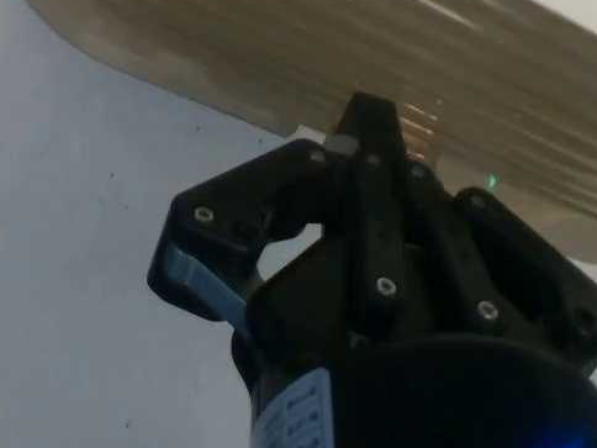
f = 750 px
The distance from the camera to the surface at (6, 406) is 27in.
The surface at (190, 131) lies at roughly 21in from the camera.
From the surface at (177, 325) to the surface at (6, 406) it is 7in.
